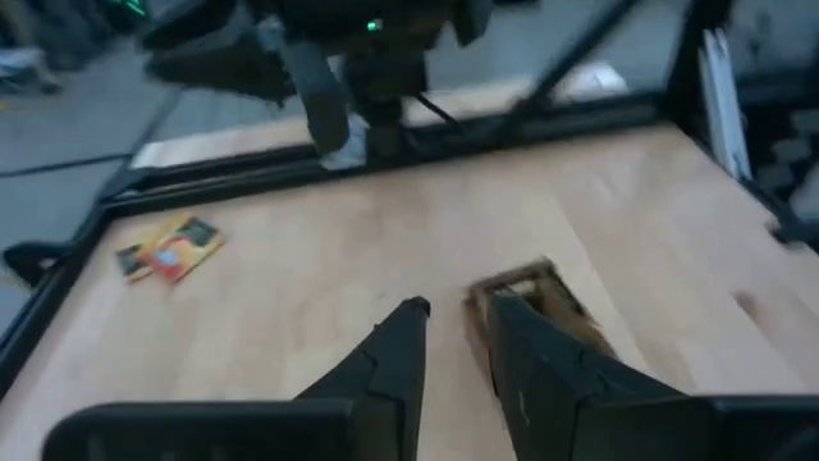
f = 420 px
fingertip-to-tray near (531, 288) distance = 20.0 centimeters.
